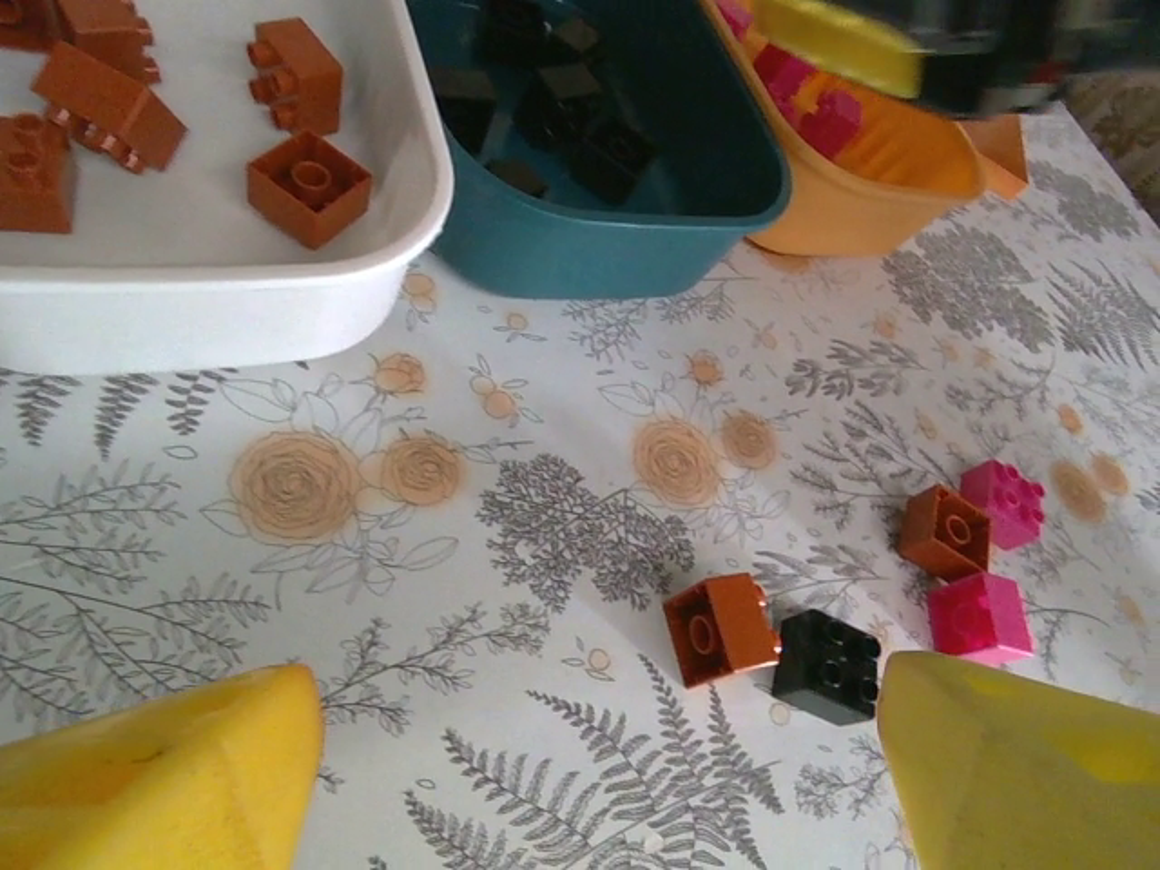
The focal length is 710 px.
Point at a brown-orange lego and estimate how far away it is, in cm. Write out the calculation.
Position in the image: (718, 624)
Edge pixels: (709, 580), (734, 673)
Span in the image = √((734 − 709)² + (673 − 580)²) = 96 px
Real span ≈ 3.0 cm
Distance from the camera = focal length × real span ÷ span in the image = 710 × 3.0 ÷ 96 = 22.2 cm
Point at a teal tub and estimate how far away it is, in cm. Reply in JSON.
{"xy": [715, 185], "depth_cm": 34.3}
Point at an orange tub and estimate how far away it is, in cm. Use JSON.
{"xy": [912, 167], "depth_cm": 42.5}
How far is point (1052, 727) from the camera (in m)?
0.070
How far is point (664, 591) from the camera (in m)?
0.264
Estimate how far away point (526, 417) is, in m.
0.277
